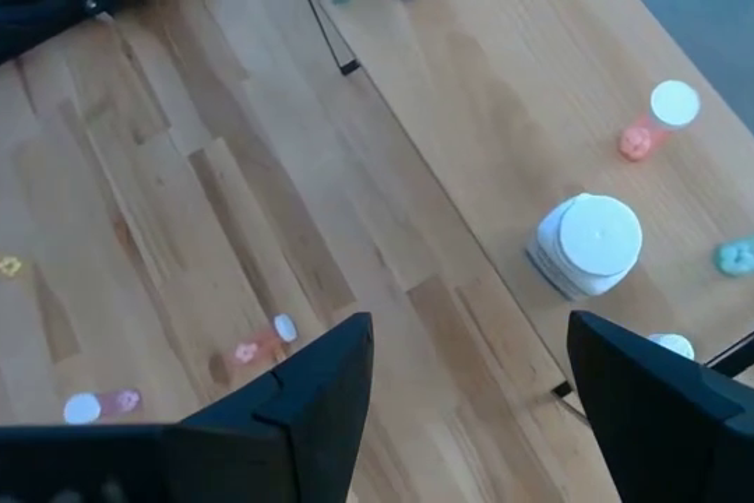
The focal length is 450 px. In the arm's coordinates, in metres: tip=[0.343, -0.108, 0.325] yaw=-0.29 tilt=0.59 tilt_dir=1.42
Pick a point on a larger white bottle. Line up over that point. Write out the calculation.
Larger white bottle: at (591, 241)
Spot straight below the gripper: (477, 349)
Gap right in the image ≈ 0.053 m
Gap up in the image ≈ 0.046 m
Image right, in the arm's axes = (cos(yaw), sin(yaw)) = (cos(-0.29), sin(-0.29)) = (0.958, -0.286)
Image up, in the arm's axes = (-sin(yaw), cos(yaw)) = (0.286, 0.958)
Move = gap right × image right + gap up × image up = 0.053 × (0.958, -0.286) + 0.046 × (0.286, 0.958) = (0.064, 0.029) m
Target = tip + move = (0.343, -0.108) + (0.064, 0.029) = (0.407, -0.079) m
Distance to move = √(0.064² + 0.029²) = 0.070 m
Lined up to begin with (within 0.02 m)? 0.070 ≥ 0.02, so no
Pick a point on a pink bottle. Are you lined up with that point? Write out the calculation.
Pink bottle: at (647, 129)
Spot straight below the gripper: (477, 349)
Gap right in the image ≈ 0.103 m
Gap up in the image ≈ 0.127 m
Image right, in the arm's axes = (cos(yaw), sin(yaw)) = (cos(-0.29), sin(-0.29)) = (0.958, -0.286)
Image up, in the arm's axes = (-sin(yaw), cos(yaw)) = (0.286, 0.958)
Move = gap right × image right + gap up × image up = 0.103 × (0.958, -0.286) + 0.127 × (0.286, 0.958) = (0.135, 0.092) m
Target = tip + move = (0.343, -0.108) + (0.135, 0.092) = (0.478, -0.016) m
Distance to move = √(0.135² + 0.092²) = 0.163 m
Lined up (within 0.02 m)? 0.163 ≥ 0.02, so no
